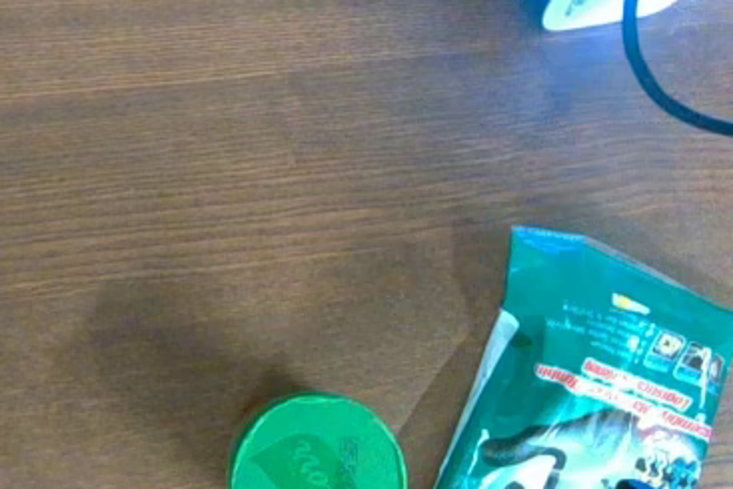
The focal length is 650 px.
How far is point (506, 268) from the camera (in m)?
0.349
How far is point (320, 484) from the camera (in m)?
0.243
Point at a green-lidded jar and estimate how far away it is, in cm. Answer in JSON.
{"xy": [316, 458], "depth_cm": 24.4}
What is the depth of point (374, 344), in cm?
33.4
